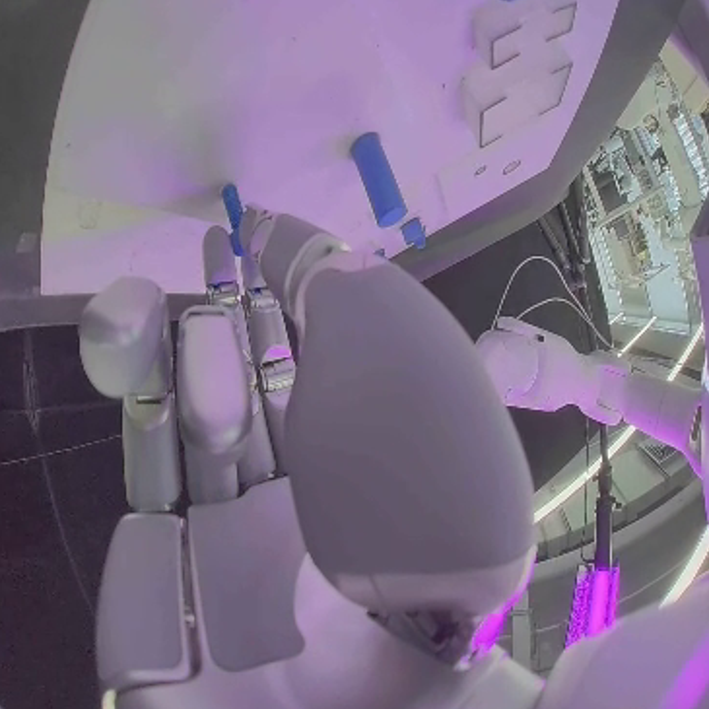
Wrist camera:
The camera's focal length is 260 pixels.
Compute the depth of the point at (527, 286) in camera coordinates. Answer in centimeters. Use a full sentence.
Seen from the camera, the point at (527, 286) lies at a depth of 66.8 cm.

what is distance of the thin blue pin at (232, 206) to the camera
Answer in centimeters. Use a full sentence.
The distance between the lens and the thin blue pin at (232, 206) is 10.6 cm.

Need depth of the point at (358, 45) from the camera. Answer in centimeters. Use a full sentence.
Along the camera's viewing axis, the point at (358, 45) is 7.5 cm out.

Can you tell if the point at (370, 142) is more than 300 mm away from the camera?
No

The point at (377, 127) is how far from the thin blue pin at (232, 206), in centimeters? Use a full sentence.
The distance separating the thin blue pin at (232, 206) and the point at (377, 127) is roughly 8.5 cm.

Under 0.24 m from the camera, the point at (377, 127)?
Yes

